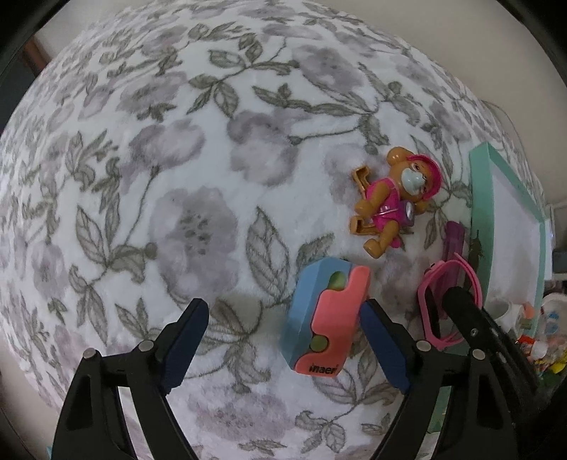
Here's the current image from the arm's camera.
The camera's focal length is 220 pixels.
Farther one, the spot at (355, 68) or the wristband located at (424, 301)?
The spot at (355, 68).
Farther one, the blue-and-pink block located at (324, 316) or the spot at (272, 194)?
The spot at (272, 194).
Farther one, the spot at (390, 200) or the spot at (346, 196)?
The spot at (346, 196).
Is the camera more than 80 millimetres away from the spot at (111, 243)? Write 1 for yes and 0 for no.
1
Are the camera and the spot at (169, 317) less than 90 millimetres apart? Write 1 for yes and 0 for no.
0
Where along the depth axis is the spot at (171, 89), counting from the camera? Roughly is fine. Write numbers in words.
One hundred thirty-seven millimetres.
